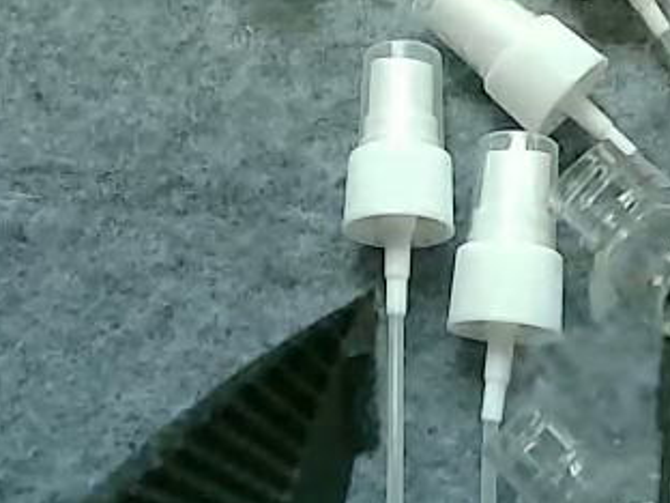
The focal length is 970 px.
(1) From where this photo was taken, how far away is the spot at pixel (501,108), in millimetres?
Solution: 215
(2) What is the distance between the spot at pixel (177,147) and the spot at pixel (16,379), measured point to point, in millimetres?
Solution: 59
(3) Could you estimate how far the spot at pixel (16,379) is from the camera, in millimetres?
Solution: 212
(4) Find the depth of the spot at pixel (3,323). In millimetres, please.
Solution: 215
